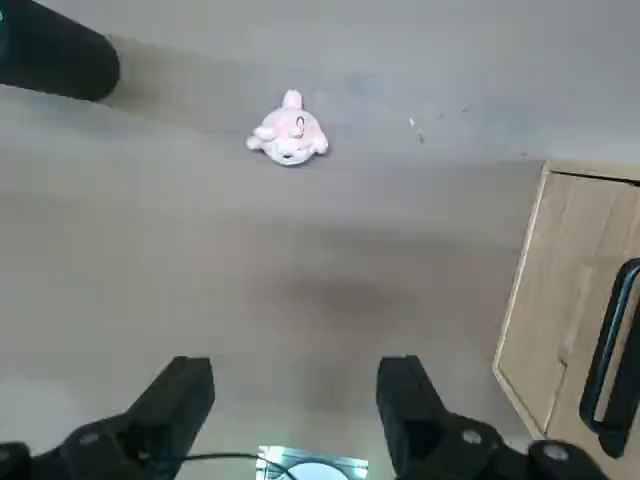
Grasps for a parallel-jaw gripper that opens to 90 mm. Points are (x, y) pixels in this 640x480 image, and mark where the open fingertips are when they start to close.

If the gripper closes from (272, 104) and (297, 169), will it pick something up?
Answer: Yes

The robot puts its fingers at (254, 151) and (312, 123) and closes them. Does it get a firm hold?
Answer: No

